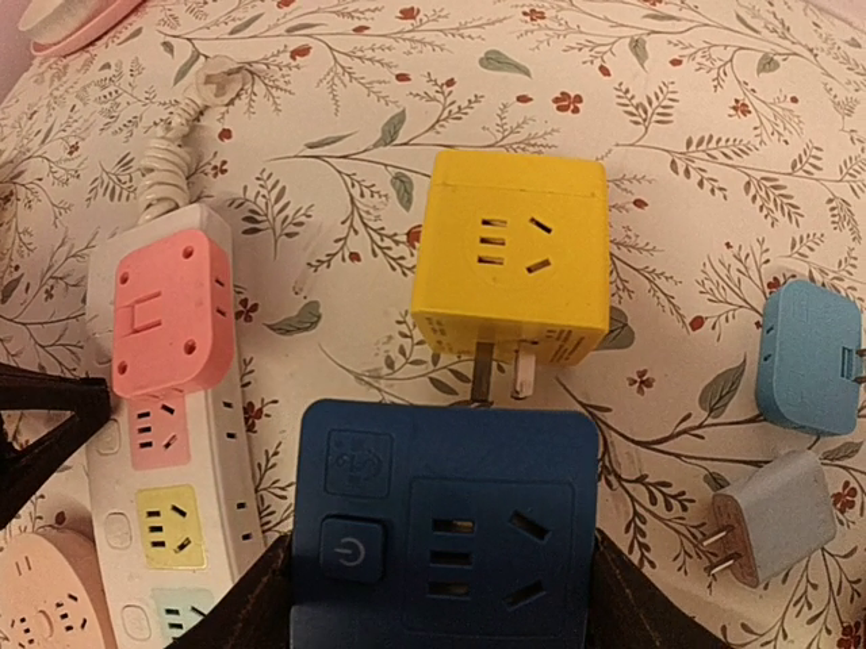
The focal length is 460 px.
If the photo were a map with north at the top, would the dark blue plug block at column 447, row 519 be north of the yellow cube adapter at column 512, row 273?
No
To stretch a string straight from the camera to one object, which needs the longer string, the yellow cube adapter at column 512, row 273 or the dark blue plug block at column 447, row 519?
The yellow cube adapter
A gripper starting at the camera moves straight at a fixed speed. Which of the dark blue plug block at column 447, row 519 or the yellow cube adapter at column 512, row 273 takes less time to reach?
The dark blue plug block
